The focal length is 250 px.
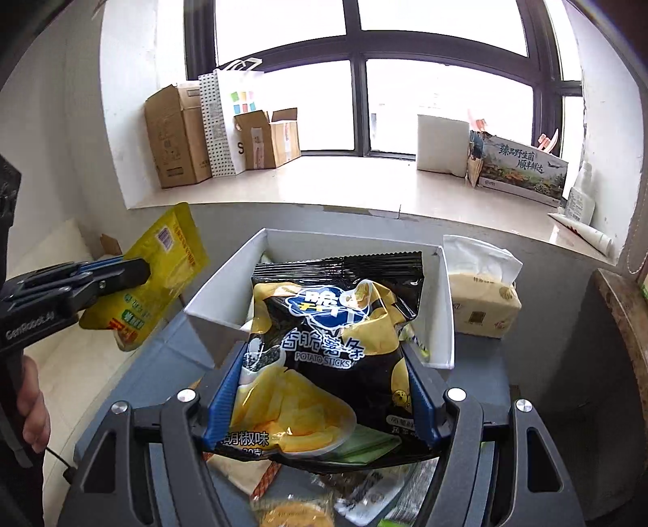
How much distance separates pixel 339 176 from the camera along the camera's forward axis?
617 millimetres

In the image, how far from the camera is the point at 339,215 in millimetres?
452

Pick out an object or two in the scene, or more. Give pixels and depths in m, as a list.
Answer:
- white open-topped cardboard box (444,324): 0.243 m
- black potato-stick bag (328,345): 0.097 m

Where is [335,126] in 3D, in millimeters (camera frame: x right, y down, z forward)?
(65, -613, 856)

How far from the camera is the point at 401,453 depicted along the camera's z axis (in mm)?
79

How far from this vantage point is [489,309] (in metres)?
0.297

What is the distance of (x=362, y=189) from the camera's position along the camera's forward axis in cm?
52.0

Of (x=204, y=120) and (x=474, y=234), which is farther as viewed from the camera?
(x=204, y=120)

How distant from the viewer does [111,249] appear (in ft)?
3.051

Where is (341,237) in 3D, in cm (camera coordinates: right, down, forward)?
(3.3, -6.4, 36.9)

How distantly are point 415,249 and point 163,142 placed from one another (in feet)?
3.013

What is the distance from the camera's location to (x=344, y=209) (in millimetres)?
445

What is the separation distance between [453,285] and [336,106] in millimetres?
847

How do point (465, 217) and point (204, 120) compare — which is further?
point (204, 120)

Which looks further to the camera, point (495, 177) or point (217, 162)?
point (217, 162)

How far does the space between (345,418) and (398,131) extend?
0.979 meters

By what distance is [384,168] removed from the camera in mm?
682

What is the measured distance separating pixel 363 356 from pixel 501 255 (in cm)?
31.0
